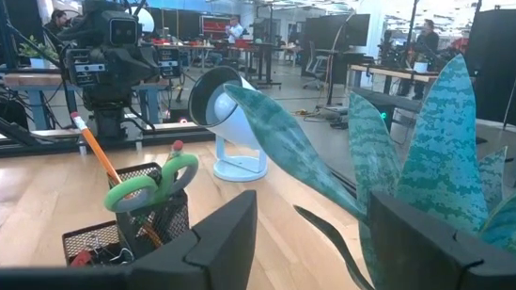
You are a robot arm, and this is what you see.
remaining end effector advance to the orange pencil at 91,139:
22 cm
lateral move to align with the orange pencil at 91,139:
left 22 cm
